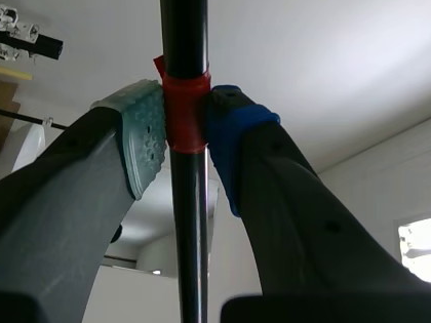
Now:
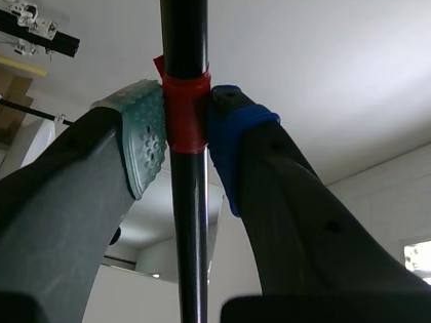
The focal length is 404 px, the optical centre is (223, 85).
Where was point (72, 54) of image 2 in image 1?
[56, 57]
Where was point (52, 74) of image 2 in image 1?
[38, 77]
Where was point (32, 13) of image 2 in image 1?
[12, 17]
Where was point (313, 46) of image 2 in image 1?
[298, 34]
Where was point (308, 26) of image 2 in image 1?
[291, 14]
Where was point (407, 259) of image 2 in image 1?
[402, 239]
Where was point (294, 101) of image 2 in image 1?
[282, 90]
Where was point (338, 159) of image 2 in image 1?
[329, 145]
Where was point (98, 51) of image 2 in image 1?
[82, 52]
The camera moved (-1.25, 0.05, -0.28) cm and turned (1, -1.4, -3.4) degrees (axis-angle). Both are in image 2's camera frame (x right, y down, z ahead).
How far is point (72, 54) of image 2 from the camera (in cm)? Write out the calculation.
Match in image 1: (56, 57)
Lens distortion: small
Without the rotation = (56, 57) rotated by (-1, 1.4, 3.4) degrees = (69, 55)
Parallax in x = 69 - 72 = -3 px, too small to triangulate
Estimated depth ≈ 172.8 cm
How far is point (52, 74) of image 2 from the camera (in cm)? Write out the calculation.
Match in image 1: (38, 77)
Lens distortion: small
Without the rotation = (38, 77) rotated by (-1, 1.4, 3.4) degrees = (50, 74)
Parallax in x = 50 - 52 = -2 px, too small to triangulate
Estimated depth ≈ 225.8 cm
